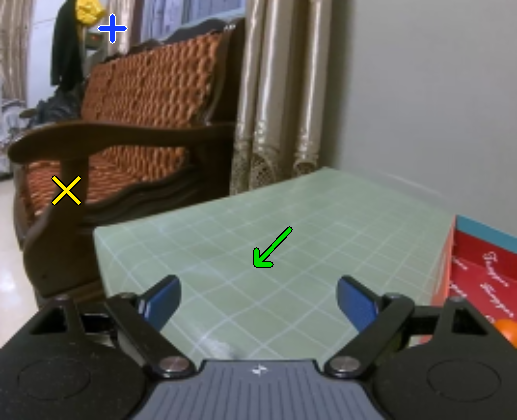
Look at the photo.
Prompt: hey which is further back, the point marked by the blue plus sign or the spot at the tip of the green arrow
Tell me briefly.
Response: Looks like the point marked by the blue plus sign.

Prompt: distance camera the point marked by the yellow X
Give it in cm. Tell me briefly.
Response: The point marked by the yellow X sits about 51.7 cm away.

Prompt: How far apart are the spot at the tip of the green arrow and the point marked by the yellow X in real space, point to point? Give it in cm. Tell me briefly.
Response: About 47.2 cm, straight-line.

